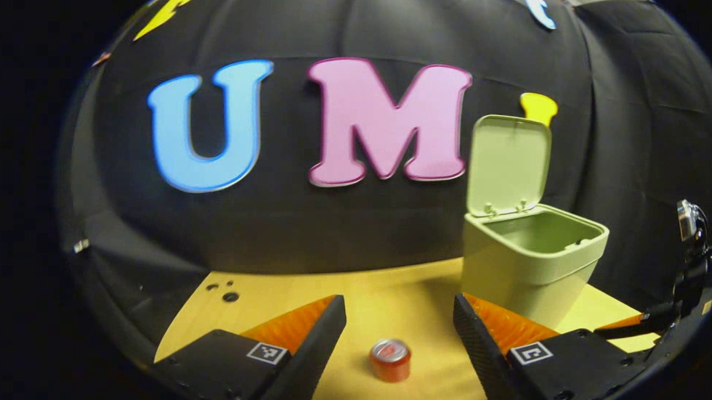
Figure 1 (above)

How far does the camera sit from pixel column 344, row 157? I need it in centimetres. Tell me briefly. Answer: Roughly 48.9 centimetres.
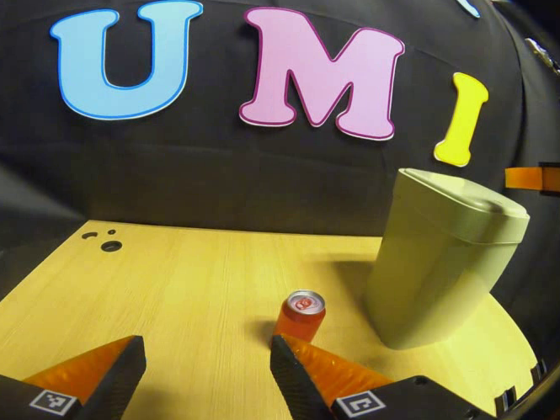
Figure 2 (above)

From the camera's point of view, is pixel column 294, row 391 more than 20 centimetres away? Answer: nope
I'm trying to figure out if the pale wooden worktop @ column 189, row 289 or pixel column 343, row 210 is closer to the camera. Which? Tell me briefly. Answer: It's the pale wooden worktop @ column 189, row 289.
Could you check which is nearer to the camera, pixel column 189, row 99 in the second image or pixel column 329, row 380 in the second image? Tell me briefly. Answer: Going with pixel column 329, row 380 in the second image.
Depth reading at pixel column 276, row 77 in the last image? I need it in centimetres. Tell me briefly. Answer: Pixel column 276, row 77 in the last image sits about 48.4 centimetres away.
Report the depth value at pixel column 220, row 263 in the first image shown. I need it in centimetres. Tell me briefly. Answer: About 60.4 centimetres from the camera.
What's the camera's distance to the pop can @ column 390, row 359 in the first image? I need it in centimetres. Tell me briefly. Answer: Roughly 25.1 centimetres from the viewpoint.
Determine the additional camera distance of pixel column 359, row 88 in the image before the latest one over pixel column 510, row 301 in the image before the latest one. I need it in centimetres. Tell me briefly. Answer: Close to 20.2 centimetres.
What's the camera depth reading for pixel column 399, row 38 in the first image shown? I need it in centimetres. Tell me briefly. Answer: Roughly 39.1 centimetres.
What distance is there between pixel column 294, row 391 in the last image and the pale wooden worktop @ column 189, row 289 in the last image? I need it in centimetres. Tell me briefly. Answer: About 42.1 centimetres apart.
